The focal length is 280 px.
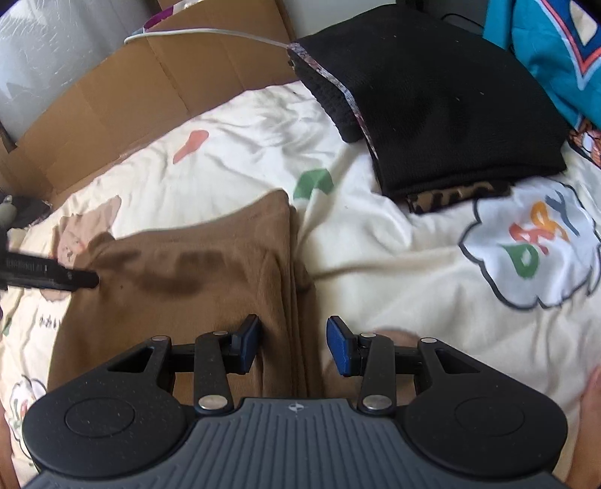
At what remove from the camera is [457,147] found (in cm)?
18.1

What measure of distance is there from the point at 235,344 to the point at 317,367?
7.7 centimetres

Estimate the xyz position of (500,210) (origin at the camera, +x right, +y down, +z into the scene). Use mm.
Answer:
(158, -36, 177)

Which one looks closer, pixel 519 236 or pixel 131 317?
pixel 519 236

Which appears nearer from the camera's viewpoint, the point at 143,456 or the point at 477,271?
the point at 143,456

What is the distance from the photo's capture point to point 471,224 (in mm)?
179

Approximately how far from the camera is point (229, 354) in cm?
8.8

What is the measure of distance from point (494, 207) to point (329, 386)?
0.18 meters

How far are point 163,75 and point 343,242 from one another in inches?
18.24

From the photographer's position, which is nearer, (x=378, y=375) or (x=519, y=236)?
(x=378, y=375)

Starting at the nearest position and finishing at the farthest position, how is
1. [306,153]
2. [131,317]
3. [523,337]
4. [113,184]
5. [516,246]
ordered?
[523,337] → [516,246] → [131,317] → [306,153] → [113,184]

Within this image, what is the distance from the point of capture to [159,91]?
40.5 cm

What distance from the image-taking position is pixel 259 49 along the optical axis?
1.201 feet

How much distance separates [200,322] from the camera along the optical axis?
6.37 inches

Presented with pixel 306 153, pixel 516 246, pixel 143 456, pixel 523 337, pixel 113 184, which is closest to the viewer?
pixel 143 456

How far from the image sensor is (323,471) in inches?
1.48

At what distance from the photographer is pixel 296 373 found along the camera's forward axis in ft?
0.41

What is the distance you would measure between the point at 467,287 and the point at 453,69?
19.4cm

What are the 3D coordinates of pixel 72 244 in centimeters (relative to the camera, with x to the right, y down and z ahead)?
(-34.0, -1.7, 30.9)

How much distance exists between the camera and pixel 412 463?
0.04 m

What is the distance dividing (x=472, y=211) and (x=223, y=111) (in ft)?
1.25

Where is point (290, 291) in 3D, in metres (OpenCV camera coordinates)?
(-0.006, 0.021, 0.166)

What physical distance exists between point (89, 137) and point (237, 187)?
0.50m
